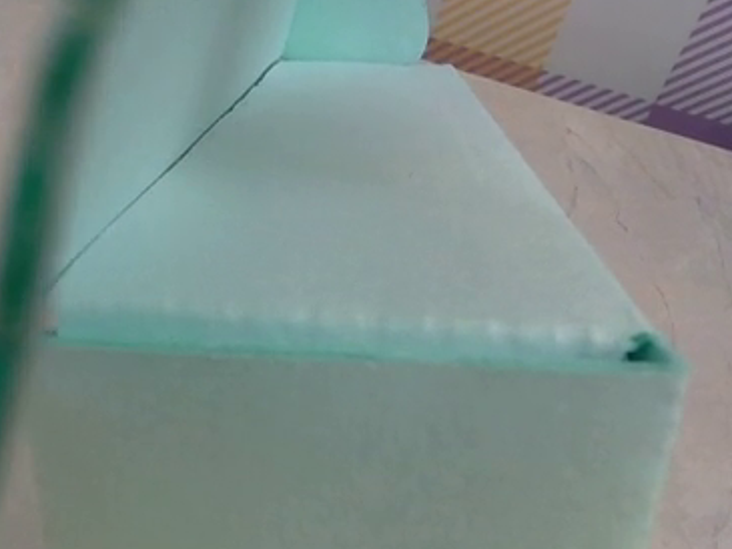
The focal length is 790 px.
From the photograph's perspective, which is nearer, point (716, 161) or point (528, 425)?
point (528, 425)

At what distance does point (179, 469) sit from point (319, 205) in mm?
25

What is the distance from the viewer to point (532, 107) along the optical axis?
20.70 inches

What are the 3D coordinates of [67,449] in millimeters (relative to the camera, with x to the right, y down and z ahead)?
(-18, 10, 45)

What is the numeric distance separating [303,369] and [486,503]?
14 millimetres

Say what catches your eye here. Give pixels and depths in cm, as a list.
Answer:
- box [349,513]: 4.7 cm

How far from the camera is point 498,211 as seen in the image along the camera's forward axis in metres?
0.06

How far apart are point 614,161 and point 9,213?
0.35m

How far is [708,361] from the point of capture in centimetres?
36.6

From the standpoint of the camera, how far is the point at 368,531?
0.156ft

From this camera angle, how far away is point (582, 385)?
45 millimetres

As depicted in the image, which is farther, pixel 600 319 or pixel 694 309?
pixel 694 309

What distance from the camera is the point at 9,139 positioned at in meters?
0.37

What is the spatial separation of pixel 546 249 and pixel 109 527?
0.115 feet

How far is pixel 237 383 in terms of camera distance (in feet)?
0.15

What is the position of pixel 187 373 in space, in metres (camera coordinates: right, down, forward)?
(-0.010, 0.006, 0.044)

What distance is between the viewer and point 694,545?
28.3cm

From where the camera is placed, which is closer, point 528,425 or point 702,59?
point 528,425
